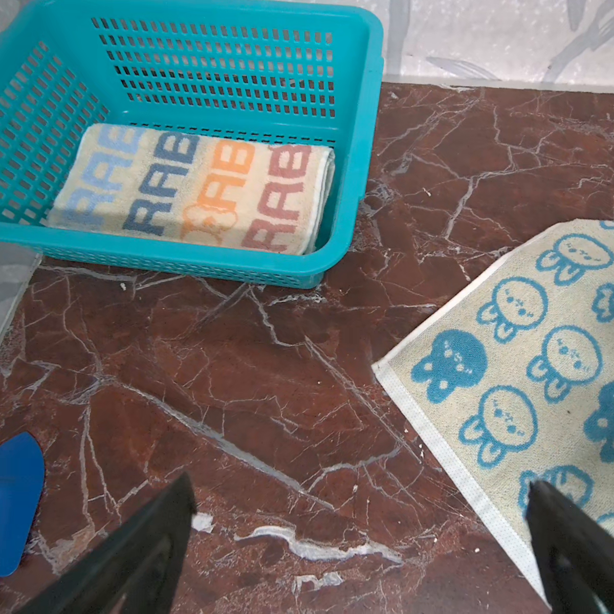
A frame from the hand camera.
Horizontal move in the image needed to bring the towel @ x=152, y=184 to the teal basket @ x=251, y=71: right.
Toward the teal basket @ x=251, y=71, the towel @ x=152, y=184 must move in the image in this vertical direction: up.
